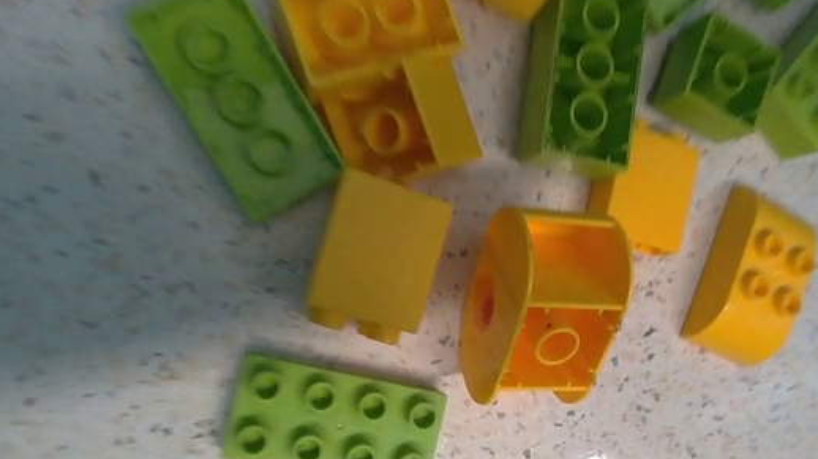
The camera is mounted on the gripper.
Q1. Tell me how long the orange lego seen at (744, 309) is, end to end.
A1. Somewhere around 5.9 cm.

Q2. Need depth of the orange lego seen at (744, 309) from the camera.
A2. 21.9 cm from the camera.

